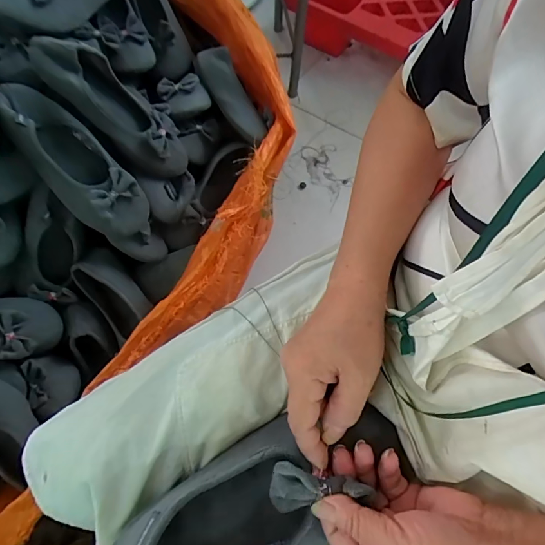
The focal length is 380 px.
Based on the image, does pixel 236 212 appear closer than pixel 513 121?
No

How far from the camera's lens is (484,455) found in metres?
0.23

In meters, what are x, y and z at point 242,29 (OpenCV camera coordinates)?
(-0.055, -0.450, 0.713)

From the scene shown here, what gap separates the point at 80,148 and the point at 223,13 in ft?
1.38

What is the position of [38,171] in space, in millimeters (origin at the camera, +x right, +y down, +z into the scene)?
(-329, -143, 541)

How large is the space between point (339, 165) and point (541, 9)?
88.1cm

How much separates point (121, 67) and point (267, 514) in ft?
2.39

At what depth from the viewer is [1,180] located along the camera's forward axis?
1.772 feet

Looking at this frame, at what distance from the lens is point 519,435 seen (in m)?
0.20

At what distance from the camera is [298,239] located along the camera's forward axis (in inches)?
37.03

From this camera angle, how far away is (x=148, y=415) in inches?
12.62

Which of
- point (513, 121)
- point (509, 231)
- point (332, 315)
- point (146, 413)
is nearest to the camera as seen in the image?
point (509, 231)

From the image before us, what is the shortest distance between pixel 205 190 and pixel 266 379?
0.47 m

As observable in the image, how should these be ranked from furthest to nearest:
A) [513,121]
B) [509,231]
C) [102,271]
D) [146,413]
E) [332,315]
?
[102,271]
[146,413]
[332,315]
[513,121]
[509,231]

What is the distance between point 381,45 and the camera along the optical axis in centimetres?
122.8

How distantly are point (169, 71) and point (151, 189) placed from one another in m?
0.31

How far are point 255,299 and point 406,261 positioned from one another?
15.1 cm

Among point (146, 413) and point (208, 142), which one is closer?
point (146, 413)

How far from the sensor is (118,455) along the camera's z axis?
1.001 feet

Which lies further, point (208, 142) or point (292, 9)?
point (292, 9)

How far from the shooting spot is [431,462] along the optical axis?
285 mm

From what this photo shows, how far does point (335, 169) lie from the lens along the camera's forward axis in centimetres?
103.3

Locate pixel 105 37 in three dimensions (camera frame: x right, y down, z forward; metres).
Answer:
(-0.283, -0.400, 0.654)
